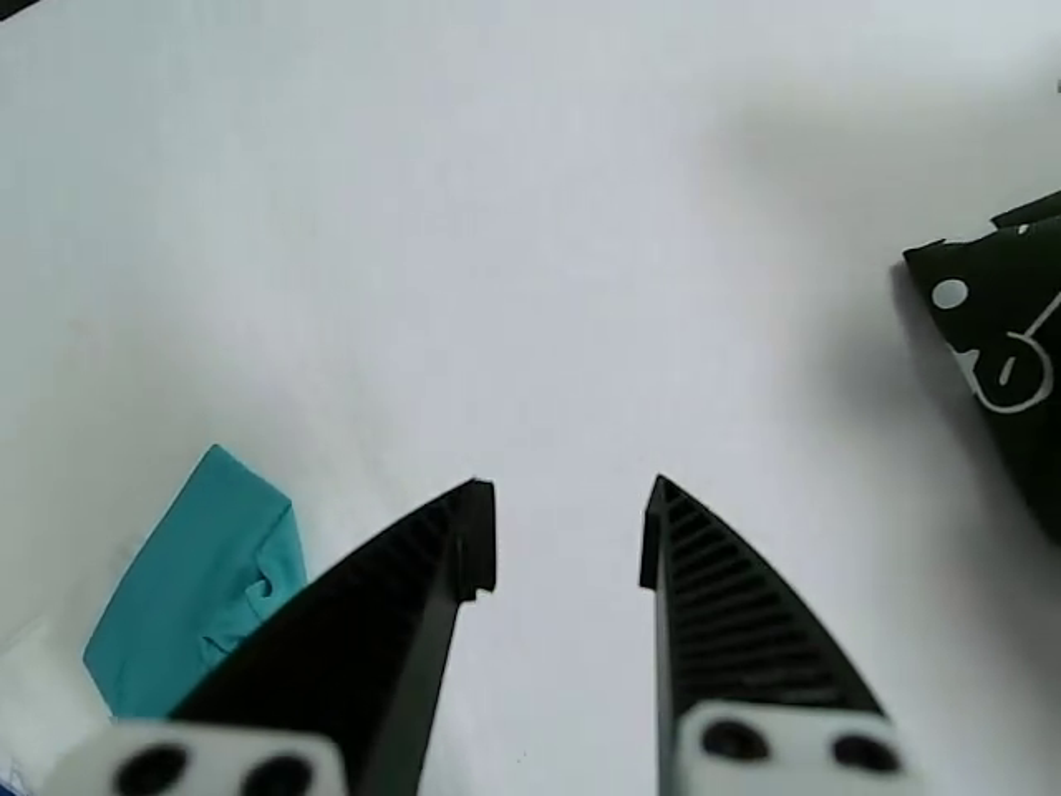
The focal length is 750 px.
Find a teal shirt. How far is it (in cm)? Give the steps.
Position in the image: (191, 581)
Endpoints: (114, 715), (275, 490)
Size in the image = sqrt((275 - 114)^2 + (715 - 490)^2) = 277 px
Actual size: about 11.9 cm
Depth = focal length * actual size / size in the image = 750 * 11.9 / 277 = 32.2 cm
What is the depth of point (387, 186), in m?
0.30
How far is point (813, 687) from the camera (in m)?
0.08
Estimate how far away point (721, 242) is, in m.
0.28
